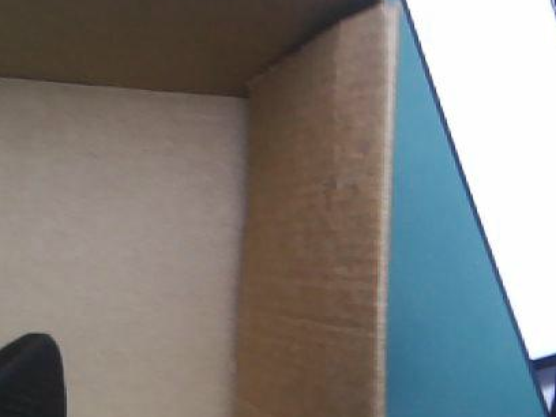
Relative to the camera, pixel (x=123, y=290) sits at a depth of 28.9cm.
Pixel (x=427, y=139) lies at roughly 29.7cm from the camera.
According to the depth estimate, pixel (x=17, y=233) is 29.6cm from the camera.
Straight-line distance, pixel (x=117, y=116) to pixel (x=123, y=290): 7.6cm.
